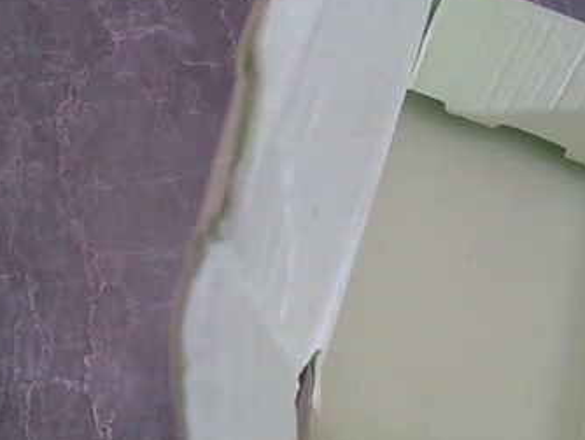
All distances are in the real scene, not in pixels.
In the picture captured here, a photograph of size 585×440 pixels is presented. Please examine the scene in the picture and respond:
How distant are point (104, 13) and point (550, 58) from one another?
148 mm

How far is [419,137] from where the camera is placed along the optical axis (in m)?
0.240

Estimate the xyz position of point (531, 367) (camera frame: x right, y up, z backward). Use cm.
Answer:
(7.8, -4.8, -22.1)

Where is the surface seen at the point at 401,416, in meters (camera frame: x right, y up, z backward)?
(0.034, -0.060, -0.209)

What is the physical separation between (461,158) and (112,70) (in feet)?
0.399

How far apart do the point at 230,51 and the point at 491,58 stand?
87 mm

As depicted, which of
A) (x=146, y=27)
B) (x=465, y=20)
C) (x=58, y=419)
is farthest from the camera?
(x=146, y=27)

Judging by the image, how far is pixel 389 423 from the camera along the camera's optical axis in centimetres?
20.7

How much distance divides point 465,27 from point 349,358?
0.358 ft

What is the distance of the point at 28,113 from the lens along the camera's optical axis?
0.220m

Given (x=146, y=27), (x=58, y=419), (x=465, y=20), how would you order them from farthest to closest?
(x=146, y=27) → (x=465, y=20) → (x=58, y=419)

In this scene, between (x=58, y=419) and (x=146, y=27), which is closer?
(x=58, y=419)

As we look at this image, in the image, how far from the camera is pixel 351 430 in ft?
0.672

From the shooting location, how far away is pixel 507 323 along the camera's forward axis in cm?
22.4

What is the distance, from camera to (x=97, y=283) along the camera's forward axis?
0.679 ft

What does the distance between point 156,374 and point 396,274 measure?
3.21 inches

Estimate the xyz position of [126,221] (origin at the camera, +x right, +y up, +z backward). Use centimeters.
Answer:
(-5.1, -0.1, -21.4)

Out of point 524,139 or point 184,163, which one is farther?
point 524,139

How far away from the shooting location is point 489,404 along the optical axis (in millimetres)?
214

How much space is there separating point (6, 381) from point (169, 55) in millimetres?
116

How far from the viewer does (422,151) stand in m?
0.238

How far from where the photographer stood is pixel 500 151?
243 millimetres

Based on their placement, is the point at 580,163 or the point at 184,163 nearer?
the point at 184,163
